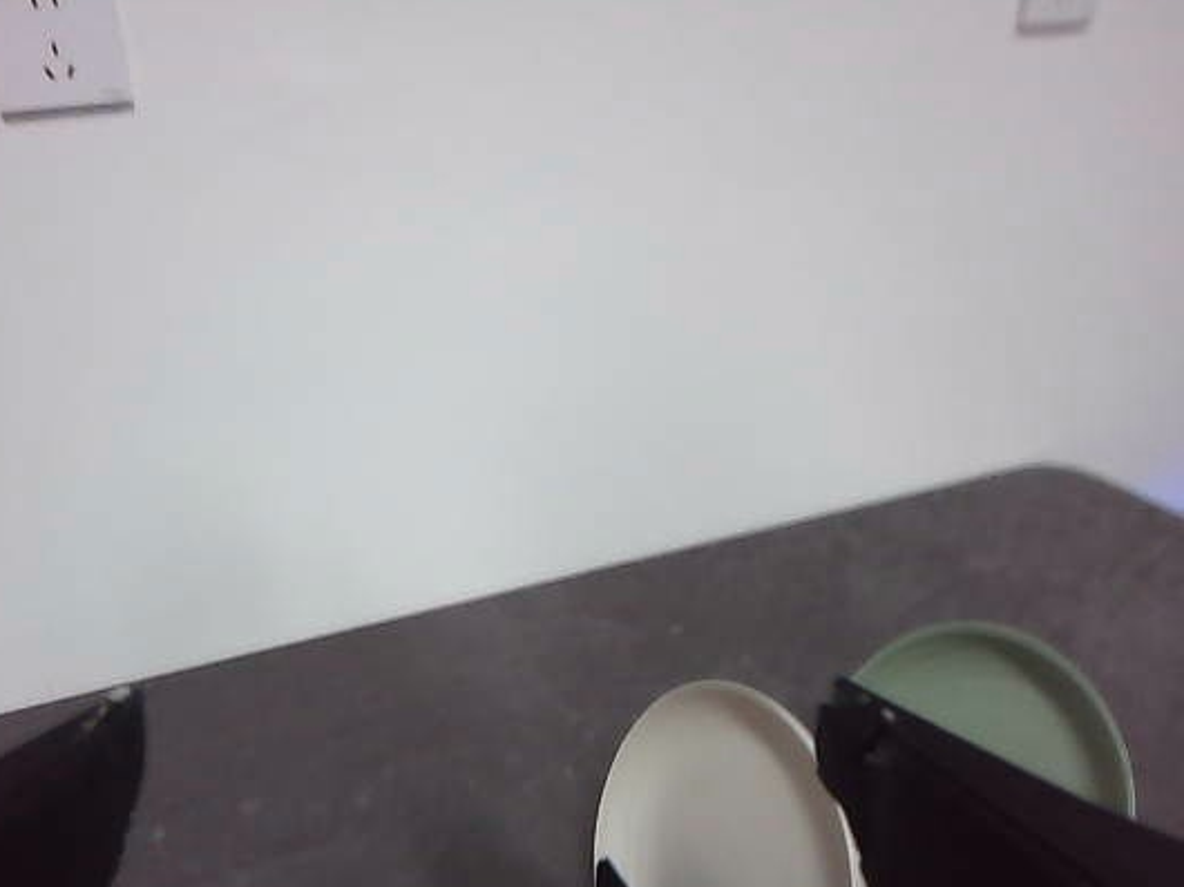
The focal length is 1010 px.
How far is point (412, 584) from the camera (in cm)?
94.3
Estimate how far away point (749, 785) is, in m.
0.546
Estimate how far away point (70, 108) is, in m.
0.683
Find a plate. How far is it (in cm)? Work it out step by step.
Position in the image: (984, 680)
Edges: (901, 639), (1127, 751)
Span in the image = √((1127 − 901)² + (751 − 639)²) = 252 px
Physical span ≈ 13.9 cm
Distance = focal length × physical span ÷ span in the image = 1010 × 13.9 ÷ 252 = 55.7 cm
